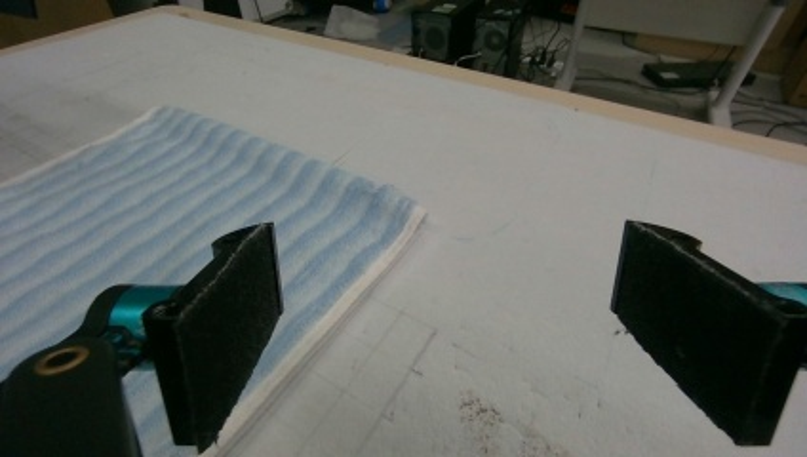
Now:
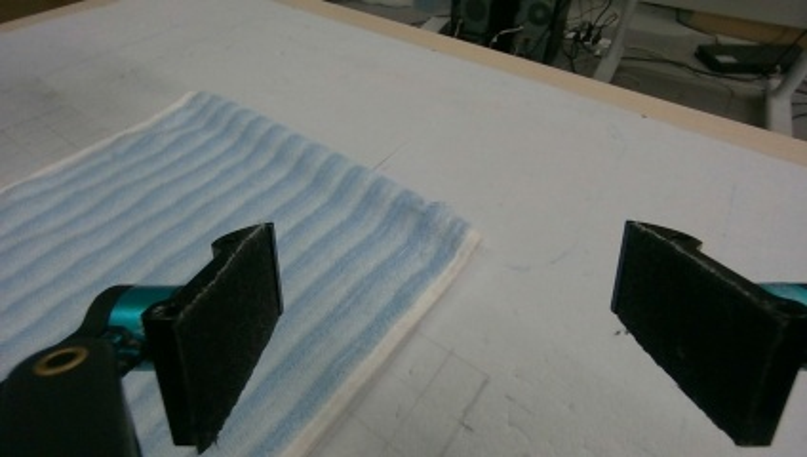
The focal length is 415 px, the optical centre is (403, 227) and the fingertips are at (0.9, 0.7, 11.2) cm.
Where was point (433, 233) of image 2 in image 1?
[383, 212]
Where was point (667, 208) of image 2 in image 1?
[598, 185]
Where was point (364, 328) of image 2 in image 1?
[320, 294]
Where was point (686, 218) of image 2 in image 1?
[614, 192]
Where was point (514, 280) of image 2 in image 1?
[459, 248]
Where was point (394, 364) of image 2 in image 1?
[349, 323]
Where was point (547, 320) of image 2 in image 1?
[489, 280]
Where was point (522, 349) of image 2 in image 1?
[467, 305]
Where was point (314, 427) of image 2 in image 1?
[274, 378]
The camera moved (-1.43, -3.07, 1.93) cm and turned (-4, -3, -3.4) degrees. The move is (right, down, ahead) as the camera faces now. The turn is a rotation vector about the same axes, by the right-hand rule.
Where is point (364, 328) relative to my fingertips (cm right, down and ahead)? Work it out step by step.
Same point in image 1: (320, 294)
Lens distortion: small
Without the rotation = (320, 294) rotated by (4, 3, 3.4) degrees = (340, 260)
Parallax in y = 260 − 328 = -68 px
Pixels from centre = 260 − 227 = 33 px
Depth = (focal length × move down − pixels from centre × move ahead) / parallax = (415 × (-3.07) − 33 × 1.93) / (-68) = (-1274.05 − 63.69) / (-68) = -1337.74 / (-68) = 19.7 cm
Right of the camera = (x − centre x) × depth / focal length = (364 − 403) × 19.7 / 415 = -1.9 cm
Down from the camera = (y − centre y) × depth / focal length = (328 − 227) × 19.7 / 415 = 4.8 cm
From the fingertips = (right, down, depth) − fingertips = (-1.9, 4.8, 19.7) − (0.9, 0.7, 11.2) = (-2.8, 4.1, 8.5) cm
Between the fingers? no
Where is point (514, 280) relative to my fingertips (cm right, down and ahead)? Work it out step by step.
Same point in image 1: (459, 248)
Lens distortion: small
Without the rotation = (459, 248) rotated by (4, 3, 3.4) degrees = (481, 223)
Parallax in y = 223 − 280 = -57 px
Pixels from centre = 223 − 227 = -4 px
Depth = (focal length × move down − pixels from centre × move ahead) / parallax = (415 × (-3.07) − (-4) × 1.93) / (-57) = (-1274.05 − (-7.72)) / (-57) = -1266.33 / (-57) = 22.2 cm
Right of the camera = (x − centre x) × depth / focal length = (514 − 403) × 22.2 / 415 = 5.9 cm
Down from the camera = (y − centre y) × depth / focal length = (280 − 227) × 22.2 / 415 = 2.8 cm
From the fingertips = (right, down, depth) − fingertips = (5.9, 2.8, 22.2) − (0.9, 0.7, 11.2) = (5.0, 2.1, 11.0) cm
Between the fingers? no
